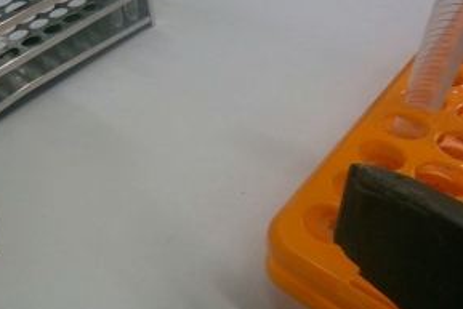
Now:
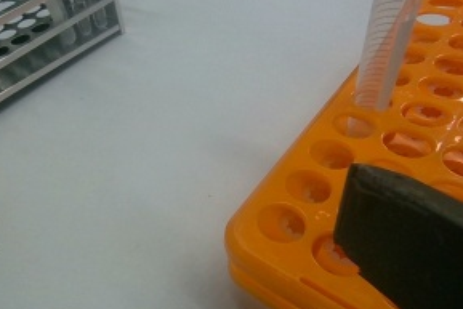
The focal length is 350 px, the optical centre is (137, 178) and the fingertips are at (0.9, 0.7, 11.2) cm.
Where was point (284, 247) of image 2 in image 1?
[332, 248]
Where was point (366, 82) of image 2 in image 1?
[419, 81]
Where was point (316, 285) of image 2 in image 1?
[367, 289]
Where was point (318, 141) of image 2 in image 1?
[366, 141]
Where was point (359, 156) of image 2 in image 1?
[411, 157]
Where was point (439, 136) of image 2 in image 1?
out of view
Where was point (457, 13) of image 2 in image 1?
out of view
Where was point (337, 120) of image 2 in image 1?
[386, 120]
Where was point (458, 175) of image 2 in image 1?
out of view
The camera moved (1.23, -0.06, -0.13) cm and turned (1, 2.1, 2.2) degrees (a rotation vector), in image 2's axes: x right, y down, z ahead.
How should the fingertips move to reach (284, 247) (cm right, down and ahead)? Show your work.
Same point in image 1: (332, 248)
Lens distortion: small
With the camera's turn undone = (332, 248) rotated by (-1, -2.1, -2.2) degrees = (319, 246)
Shift in x = 319 − 284 = 35 px
Pixels from centre = 319 − 137 = 182 px
Depth = (focal length × move right − pixels from centre × move ahead) ÷ shift = (350 × 1.23 − 182 × (-0.13)) ÷ 35 = (430.5 − (-23.66)) ÷ 35 = 454.16 ÷ 35 = 13.0 cm
Right of the camera = (x − centre x) × depth ÷ focal length = (284 − 137) × 13.0 ÷ 350 = 5.5 cm
Down from the camera = (y − centre y) × depth ÷ focal length = (247 − 178) × 13.0 ÷ 350 = 2.6 cm
Offset = (right, down, depth) − fingertips = (5.5, 2.6, 13.0) − (0.9, 0.7, 11.2) = (4.6, 1.9, 1.8) cm
If I closed now, would that point be between the fingertips? no
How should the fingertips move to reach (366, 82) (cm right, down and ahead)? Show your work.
Same point in image 1: (419, 81)
Lens distortion: small
With the camera's turn undone = (419, 81) rotated by (-1, -2.1, -2.2) degrees = (394, 80)
Shift in x = 394 − 366 = 28 px
Pixels from centre = 394 − 137 = 257 px
Depth = (focal length × move right − pixels from centre × move ahead) ÷ shift = (350 × 1.23 − 257 × (-0.13)) ÷ 28 = (430.5 − (-33.41)) ÷ 28 = 463.91 ÷ 28 = 16.6 cm
Right of the camera = (x − centre x) × depth ÷ focal length = (366 − 137) × 16.6 ÷ 350 = 10.9 cm
Down from the camera = (y − centre y) × depth ÷ focal length = (82 − 178) × 16.6 ÷ 350 = -4.6 cm
Offset = (right, down, depth) − fingertips = (10.9, -4.6, 16.6) − (0.9, 0.7, 11.2) = (10.0, -5.3, 5.4) cm
If I closed now, would that point be between the fingertips? no
